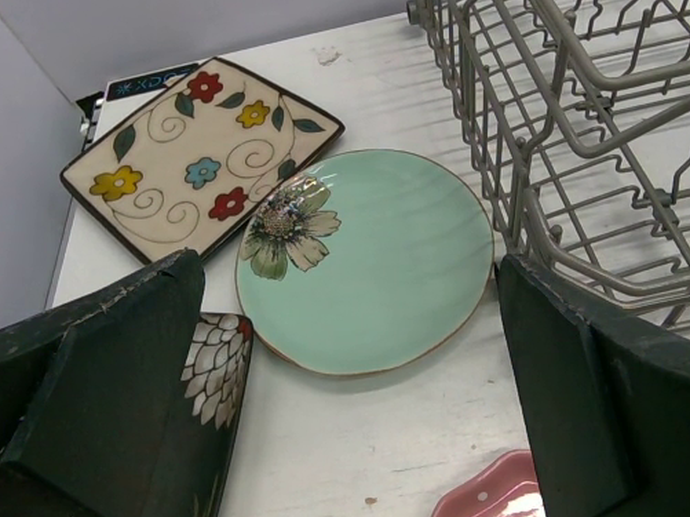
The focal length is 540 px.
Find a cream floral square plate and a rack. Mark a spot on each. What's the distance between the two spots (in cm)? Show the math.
Cream floral square plate: at (182, 171), depth: about 51.8 cm
Rack: at (620, 29), depth: about 51.7 cm
Offset across the image: about 44.3 cm
Depth offset = 51.8 - 51.7 = 0.1 cm
Straight-line distance = sqrt(offset across the image^2 + depth offset^2) = sqrt(44.3^2 + 0.1^2) = 44.3 cm
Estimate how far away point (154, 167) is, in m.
0.53
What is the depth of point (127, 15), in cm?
58.5
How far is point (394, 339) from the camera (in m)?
0.38
